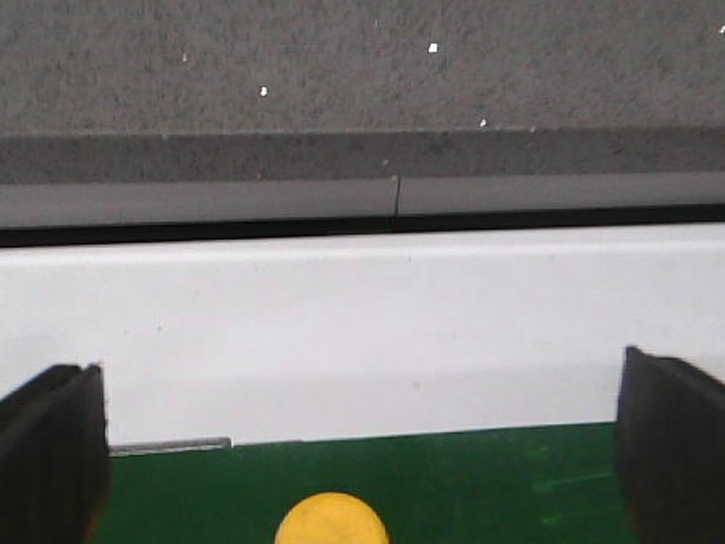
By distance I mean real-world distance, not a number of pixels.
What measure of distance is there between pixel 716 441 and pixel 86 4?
0.545 metres

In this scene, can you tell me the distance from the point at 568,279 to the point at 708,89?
148mm

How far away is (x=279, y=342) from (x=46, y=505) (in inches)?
15.52

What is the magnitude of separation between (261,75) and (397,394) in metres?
0.215

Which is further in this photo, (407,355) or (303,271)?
(303,271)

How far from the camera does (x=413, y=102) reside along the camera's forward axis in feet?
1.590

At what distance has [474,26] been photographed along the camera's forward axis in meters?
0.540

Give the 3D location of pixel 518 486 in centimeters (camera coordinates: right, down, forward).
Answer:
(6.9, 9.4, 35.8)

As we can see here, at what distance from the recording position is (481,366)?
18.77 inches

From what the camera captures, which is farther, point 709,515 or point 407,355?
point 407,355

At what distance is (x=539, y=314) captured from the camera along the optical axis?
503 mm

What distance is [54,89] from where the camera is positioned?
1.571 feet

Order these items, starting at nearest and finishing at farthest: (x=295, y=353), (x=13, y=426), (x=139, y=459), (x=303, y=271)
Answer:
(x=13, y=426), (x=139, y=459), (x=295, y=353), (x=303, y=271)

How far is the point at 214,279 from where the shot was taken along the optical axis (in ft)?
1.685

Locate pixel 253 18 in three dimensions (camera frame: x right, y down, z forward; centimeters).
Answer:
(-7.5, -17.4, 53.6)

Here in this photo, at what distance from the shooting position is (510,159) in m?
0.493

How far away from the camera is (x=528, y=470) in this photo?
0.363 meters

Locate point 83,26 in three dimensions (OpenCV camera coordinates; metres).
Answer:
(-0.186, -0.163, 0.522)

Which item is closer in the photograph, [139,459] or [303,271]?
[139,459]

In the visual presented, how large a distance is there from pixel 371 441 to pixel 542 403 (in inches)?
5.39

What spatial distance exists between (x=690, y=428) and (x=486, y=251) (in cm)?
44.6

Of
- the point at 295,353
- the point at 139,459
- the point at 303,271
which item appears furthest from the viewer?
the point at 303,271

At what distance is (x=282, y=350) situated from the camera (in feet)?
1.573
